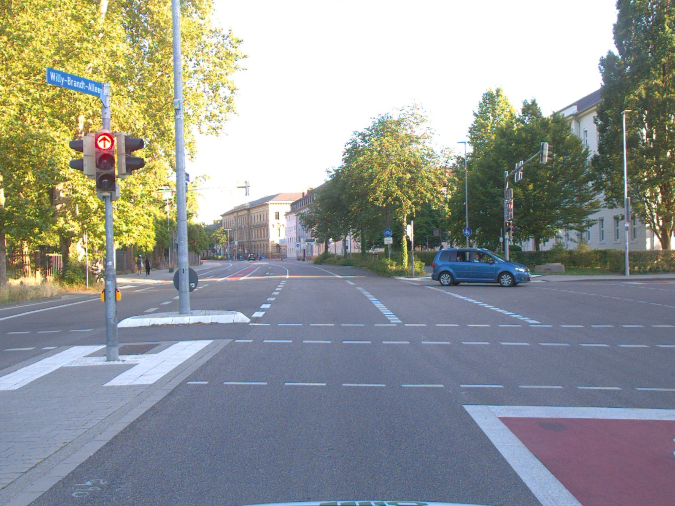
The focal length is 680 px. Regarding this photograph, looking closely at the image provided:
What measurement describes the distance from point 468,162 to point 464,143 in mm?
7254

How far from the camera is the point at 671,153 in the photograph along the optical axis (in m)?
41.0

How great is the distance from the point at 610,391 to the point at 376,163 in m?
36.0

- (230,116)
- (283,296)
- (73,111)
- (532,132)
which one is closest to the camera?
(283,296)

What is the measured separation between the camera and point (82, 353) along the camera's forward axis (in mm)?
11033

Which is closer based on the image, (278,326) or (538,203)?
(278,326)

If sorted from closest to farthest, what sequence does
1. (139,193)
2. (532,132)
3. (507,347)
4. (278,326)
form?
(507,347), (278,326), (139,193), (532,132)

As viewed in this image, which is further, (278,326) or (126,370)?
(278,326)

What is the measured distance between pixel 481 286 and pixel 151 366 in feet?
71.7

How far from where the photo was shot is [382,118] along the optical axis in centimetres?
5166

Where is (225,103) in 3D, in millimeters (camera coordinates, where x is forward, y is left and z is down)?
(41821, 6908, -8772)

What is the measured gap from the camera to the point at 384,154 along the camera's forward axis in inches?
1656

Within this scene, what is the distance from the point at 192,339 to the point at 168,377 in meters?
4.00

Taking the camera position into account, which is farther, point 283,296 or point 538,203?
point 538,203

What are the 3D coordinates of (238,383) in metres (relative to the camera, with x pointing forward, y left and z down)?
(8.00, 1.16, 1.46)

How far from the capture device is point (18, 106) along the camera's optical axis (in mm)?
24983

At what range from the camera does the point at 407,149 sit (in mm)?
40891

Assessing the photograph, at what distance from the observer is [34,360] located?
35.1 feet

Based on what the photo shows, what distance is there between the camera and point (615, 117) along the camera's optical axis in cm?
4171

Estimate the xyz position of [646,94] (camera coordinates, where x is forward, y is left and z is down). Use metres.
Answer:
(39.41, -17.91, -8.77)

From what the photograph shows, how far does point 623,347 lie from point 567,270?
30.9 metres

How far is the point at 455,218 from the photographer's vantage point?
176 feet

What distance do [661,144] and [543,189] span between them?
792 cm
